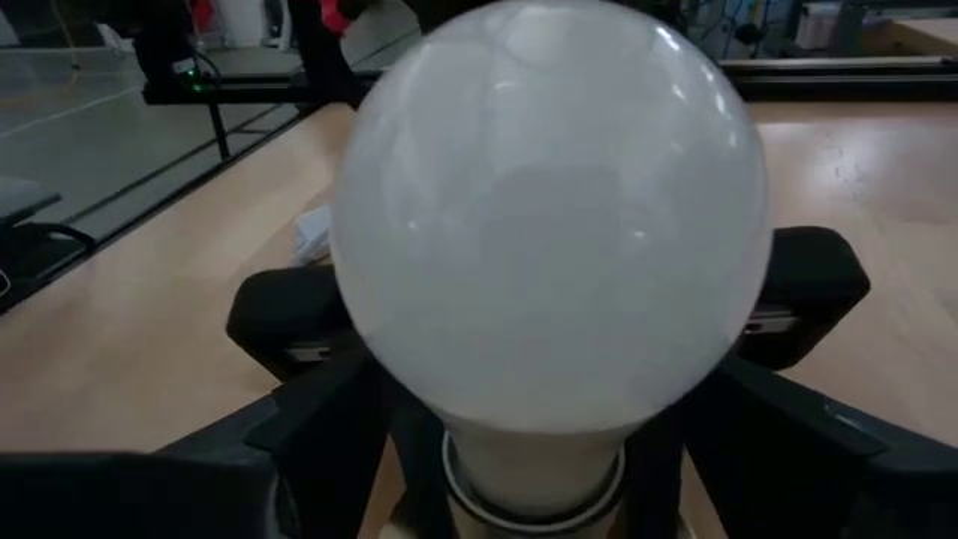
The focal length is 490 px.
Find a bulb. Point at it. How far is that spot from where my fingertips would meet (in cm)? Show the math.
Where the fingertips would meet: pixel (532, 356), depth ~ 10.9 cm
Bulb: pixel (553, 225), depth ~ 5.7 cm
Forward = object depth - fingertip depth = 5.7 - 10.9 = -5.2 cm
Right of the fingertips ~ -0.3 cm
Down from the fingertips ~ -2.4 cm
Straight-line distance = sqrt(forward**2 + right**2 + down**2) = sqrt((-5.2)**2 + (-0.3)**2 + (-2.4)**2) = 5.7 cm
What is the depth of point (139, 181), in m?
2.132
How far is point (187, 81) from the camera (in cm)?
65.2
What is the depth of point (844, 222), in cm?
31.0
